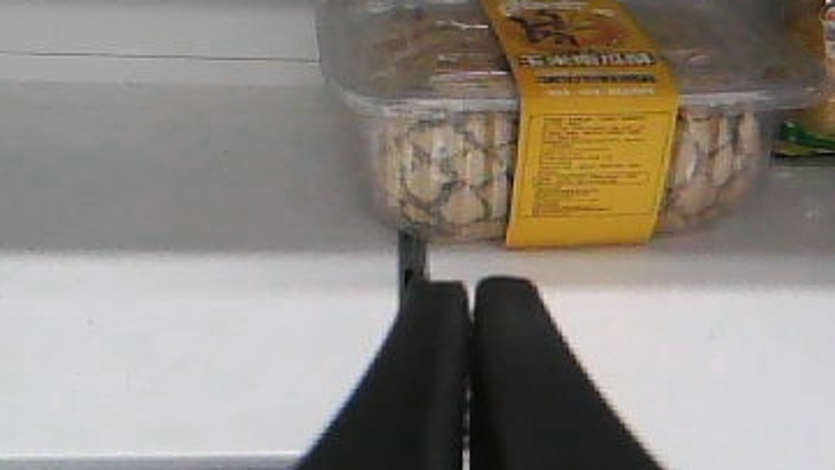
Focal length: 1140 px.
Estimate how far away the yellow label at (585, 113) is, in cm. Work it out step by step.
Physical size: about 7.3 cm
Edge pixels: (521, 121), (678, 103)
Size in pixels = sqrt((678 - 521)^2 + (121 - 103)^2) = 158 px
Distance = focal length * physical size / size in pixels = 1140 * 7.3 / 158 = 52.7 cm
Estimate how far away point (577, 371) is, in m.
0.097
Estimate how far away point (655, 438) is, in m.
0.444
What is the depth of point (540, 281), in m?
0.532
